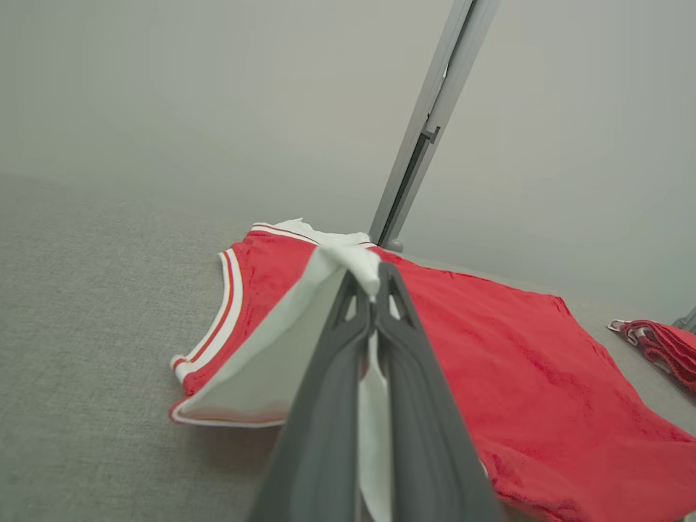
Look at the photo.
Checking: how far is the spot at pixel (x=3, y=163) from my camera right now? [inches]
25.6 in
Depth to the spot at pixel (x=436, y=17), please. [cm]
57.2 cm
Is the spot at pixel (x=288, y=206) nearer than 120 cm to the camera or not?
Yes
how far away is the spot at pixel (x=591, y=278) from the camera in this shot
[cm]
89.8 cm
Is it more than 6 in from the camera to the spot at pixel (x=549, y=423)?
Yes
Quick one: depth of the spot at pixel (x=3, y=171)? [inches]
26.0 in
